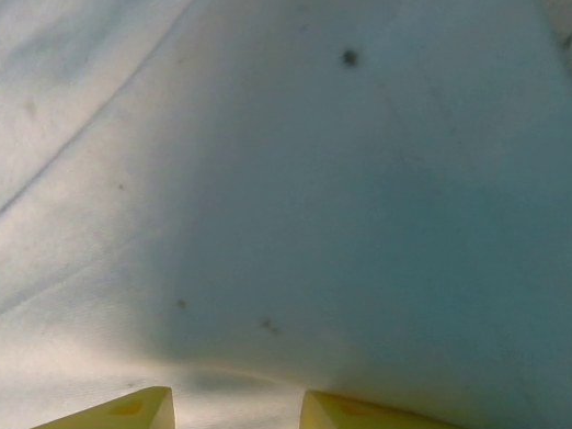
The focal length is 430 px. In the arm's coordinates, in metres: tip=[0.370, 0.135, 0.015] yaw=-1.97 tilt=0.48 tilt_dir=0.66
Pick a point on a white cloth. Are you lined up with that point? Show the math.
White cloth: at (149, 185)
Going straight down, the gripper lands at: (248, 397)
Error right in the image ≈ -0.023 m
Error up in the image ≈ 0.047 m
Image right, in the arm's axes = (cos(yaw), sin(yaw)) = (cos(-1.97), sin(-1.97)) = (-0.389, -0.921)
Image up, in the arm's axes = (-sin(yaw), cos(yaw)) = (0.921, -0.389)
Move = error right × image right + error up × image up = -0.023 × (-0.389, -0.921) + 0.047 × (0.921, -0.389) = (0.052, 0.003) m
New position = tip + move = (0.370, 0.135) + (0.052, 0.003) = (0.422, 0.138) m
Distance to move = √(0.052² + 0.003²) = 0.052 m
Lined up (within 0.02 m)? 0.052 ≥ 0.02, so no
